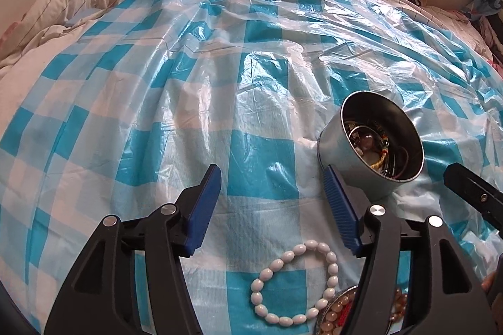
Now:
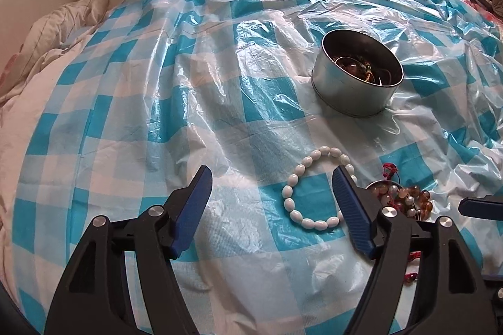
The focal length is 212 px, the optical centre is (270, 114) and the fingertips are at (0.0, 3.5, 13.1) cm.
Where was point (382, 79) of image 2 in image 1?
[397, 159]
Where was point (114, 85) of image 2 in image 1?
[94, 98]
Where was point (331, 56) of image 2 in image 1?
[347, 125]
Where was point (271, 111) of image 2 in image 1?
[260, 185]
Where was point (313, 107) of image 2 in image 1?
[312, 184]
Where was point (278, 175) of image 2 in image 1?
[251, 265]
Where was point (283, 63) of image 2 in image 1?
[289, 118]
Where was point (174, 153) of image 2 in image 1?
[140, 205]
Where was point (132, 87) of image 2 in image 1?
[111, 107]
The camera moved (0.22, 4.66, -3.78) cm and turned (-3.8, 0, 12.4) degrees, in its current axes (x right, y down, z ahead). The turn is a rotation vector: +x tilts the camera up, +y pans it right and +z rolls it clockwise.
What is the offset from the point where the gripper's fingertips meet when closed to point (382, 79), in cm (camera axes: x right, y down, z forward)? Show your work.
Same point in image 1: (397, 159)
Lens distortion: too large to triangulate
Estimated depth ≈ 22.6 cm
Right of the camera ≈ 13.4 cm
Down from the camera ≈ -4.2 cm
Offset = (right, down, depth) − fingertips = (13.4, -4.2, 22.6) − (0.0, 3.5, 13.1) = (13.4, -7.7, 9.5) cm
Between the fingers? no
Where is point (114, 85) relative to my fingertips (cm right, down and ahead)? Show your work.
Same point in image 1: (94, 98)
Lens distortion: too large to triangulate
Estimated depth ≈ 20.0 cm
Right of the camera ≈ -18.5 cm
Down from the camera ≈ -3.5 cm
Offset = (right, down, depth) − fingertips = (-18.5, -3.5, 20.0) − (0.0, 3.5, 13.1) = (-18.5, -7.0, 6.9) cm
Between the fingers? no
